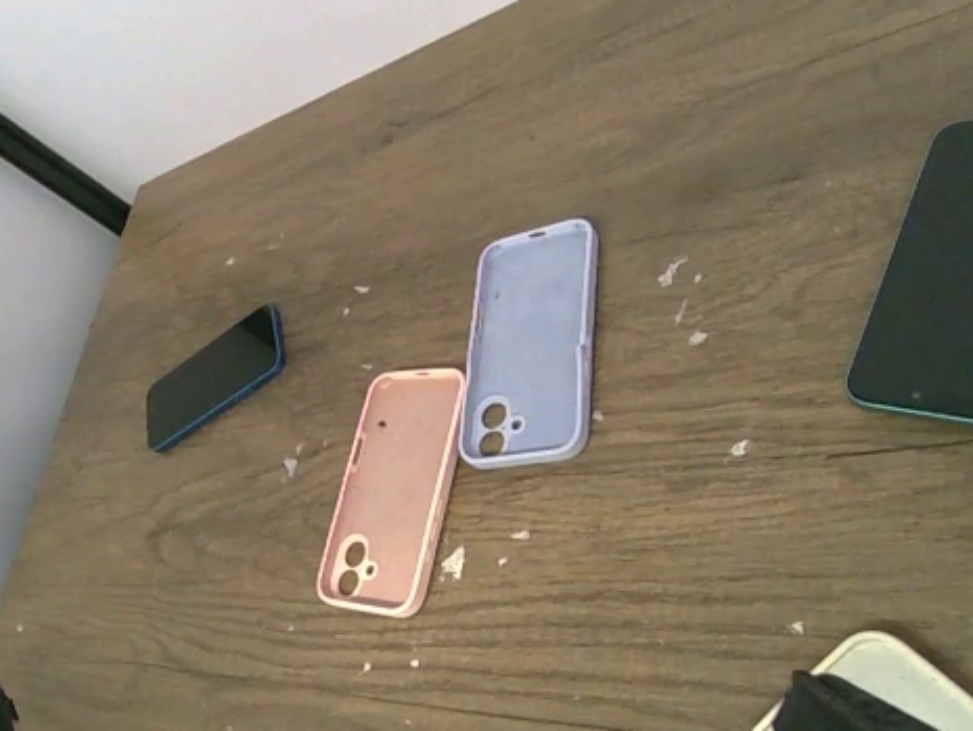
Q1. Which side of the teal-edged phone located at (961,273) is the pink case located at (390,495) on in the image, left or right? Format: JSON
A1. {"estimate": "left"}

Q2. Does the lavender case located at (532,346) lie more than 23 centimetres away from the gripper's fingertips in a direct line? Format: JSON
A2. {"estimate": true}

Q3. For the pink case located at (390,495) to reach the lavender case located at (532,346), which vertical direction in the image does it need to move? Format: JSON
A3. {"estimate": "up"}

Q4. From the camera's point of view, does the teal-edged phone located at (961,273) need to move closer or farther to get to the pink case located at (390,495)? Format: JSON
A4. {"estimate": "farther"}

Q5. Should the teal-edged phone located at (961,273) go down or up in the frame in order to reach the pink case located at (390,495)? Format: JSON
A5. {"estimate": "down"}

